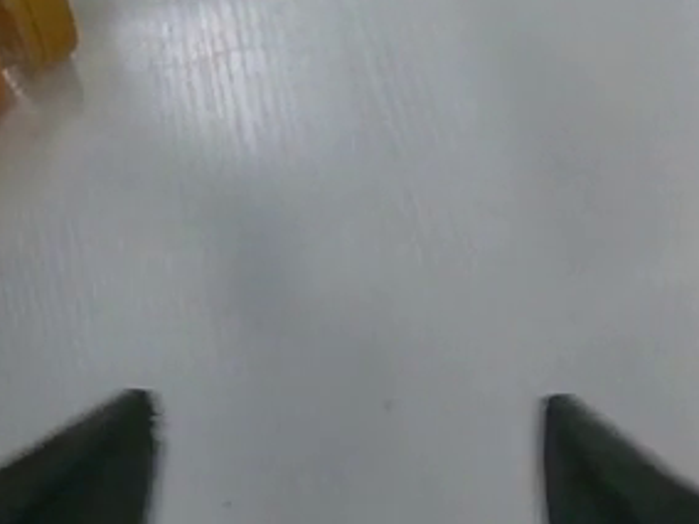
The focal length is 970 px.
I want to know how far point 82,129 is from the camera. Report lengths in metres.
0.333 m.

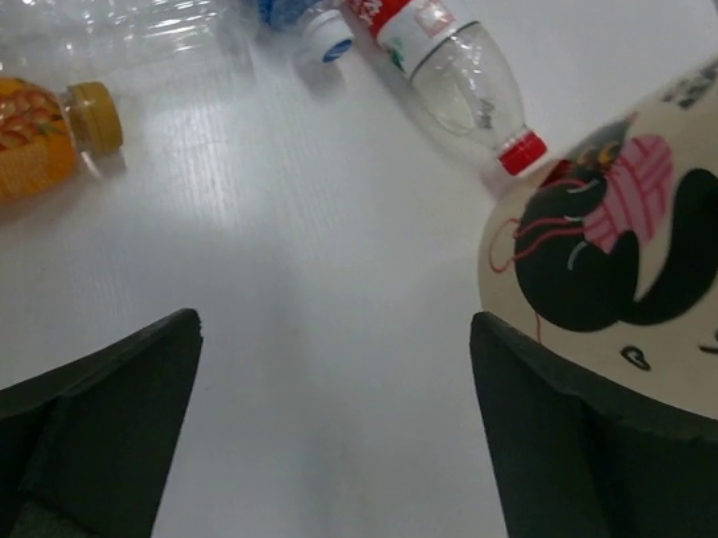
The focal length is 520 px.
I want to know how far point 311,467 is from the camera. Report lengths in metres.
0.314 m.

